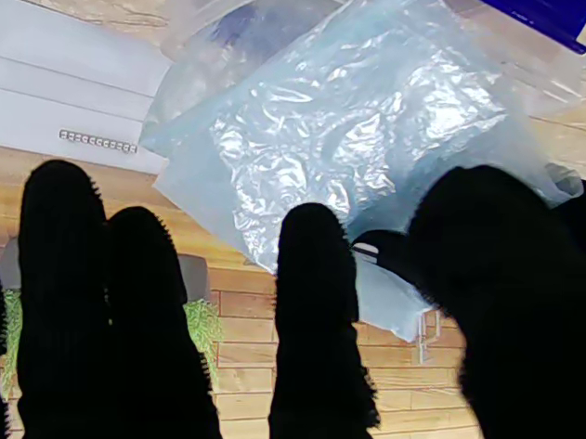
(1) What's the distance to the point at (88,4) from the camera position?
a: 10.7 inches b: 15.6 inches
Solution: b
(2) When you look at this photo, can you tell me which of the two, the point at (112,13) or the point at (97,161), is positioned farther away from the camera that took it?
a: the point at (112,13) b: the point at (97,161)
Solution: b
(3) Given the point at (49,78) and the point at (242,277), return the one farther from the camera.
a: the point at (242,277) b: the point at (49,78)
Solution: a
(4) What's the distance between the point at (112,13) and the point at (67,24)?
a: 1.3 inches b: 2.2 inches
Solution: b
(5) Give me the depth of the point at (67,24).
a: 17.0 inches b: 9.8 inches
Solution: a
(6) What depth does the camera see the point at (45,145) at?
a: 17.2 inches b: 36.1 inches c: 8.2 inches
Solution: a
